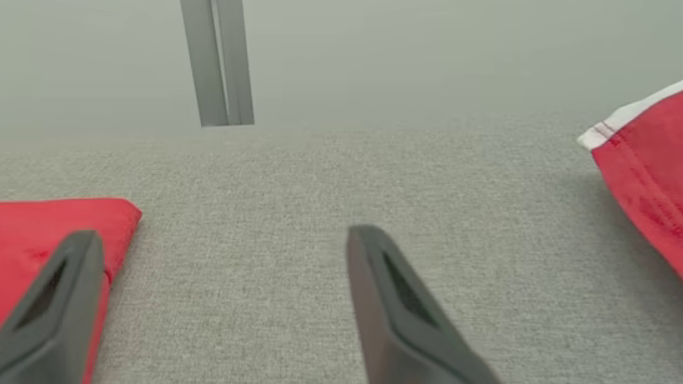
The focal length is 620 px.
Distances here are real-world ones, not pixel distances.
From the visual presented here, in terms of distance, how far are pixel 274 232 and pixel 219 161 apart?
106 millimetres

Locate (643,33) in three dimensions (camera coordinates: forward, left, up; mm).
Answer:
(765, -329, 176)

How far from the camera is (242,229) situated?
1.131 ft

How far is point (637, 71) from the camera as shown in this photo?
78.9 centimetres

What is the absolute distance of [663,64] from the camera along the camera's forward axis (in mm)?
783

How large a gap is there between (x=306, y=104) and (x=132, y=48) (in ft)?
0.782

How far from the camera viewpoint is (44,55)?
0.773 metres

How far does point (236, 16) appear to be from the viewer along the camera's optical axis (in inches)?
29.40

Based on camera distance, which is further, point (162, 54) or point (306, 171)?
point (162, 54)

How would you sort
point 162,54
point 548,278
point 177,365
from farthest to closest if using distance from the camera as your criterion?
point 162,54 > point 548,278 > point 177,365

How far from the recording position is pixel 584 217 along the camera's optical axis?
0.355m

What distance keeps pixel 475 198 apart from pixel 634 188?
0.080 meters

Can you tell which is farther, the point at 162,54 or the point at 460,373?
the point at 162,54

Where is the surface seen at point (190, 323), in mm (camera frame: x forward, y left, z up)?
(280, 69, -62)

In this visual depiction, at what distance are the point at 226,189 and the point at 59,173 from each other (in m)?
0.138

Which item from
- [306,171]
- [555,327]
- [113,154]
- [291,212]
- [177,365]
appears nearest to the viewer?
[177,365]

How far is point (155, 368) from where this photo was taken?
25.7 centimetres

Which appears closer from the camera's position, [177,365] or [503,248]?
[177,365]

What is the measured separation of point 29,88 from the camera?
0.797m

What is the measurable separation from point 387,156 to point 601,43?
0.454 m

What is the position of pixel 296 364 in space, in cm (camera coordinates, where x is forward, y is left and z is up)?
(26.1, 1.9, -7.3)

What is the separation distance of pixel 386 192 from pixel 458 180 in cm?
4.5

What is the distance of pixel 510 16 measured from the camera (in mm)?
754
